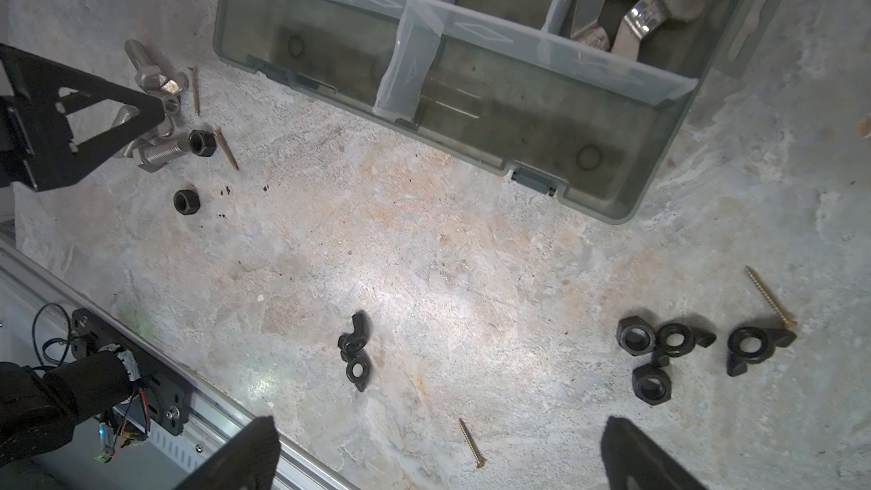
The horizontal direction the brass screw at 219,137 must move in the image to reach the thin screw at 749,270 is right.
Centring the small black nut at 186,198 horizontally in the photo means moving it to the right.
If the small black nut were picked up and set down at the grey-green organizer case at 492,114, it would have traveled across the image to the right.
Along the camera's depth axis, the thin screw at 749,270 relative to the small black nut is closer.
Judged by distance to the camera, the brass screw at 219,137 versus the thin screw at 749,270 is farther.
